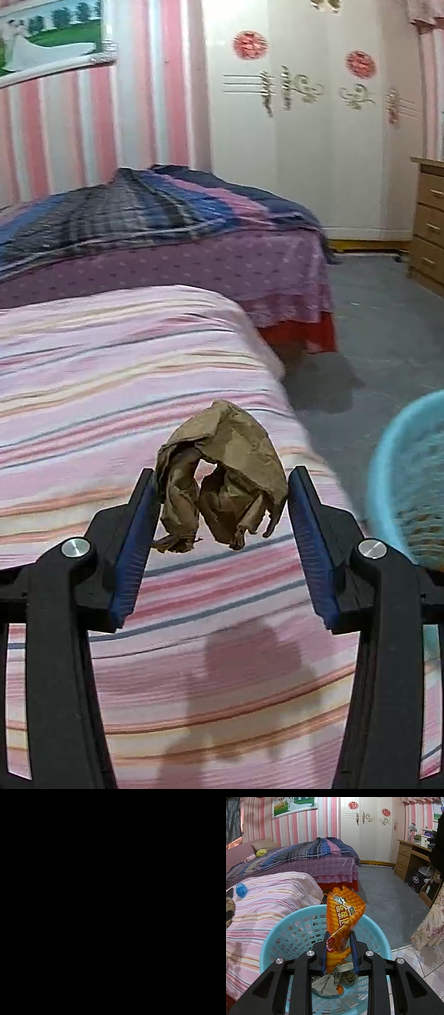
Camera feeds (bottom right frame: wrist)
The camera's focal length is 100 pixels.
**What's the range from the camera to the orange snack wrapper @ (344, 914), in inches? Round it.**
~4 inches

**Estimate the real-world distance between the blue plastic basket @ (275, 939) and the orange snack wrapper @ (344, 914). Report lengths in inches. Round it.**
~7 inches

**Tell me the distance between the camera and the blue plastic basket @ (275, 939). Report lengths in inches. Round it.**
~8 inches

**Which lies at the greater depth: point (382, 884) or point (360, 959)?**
point (382, 884)

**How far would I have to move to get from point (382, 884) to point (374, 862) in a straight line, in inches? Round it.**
~42 inches

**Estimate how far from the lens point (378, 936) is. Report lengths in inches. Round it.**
~7 inches

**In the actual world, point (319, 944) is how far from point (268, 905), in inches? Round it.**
~11 inches

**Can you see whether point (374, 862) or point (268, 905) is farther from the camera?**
point (374, 862)

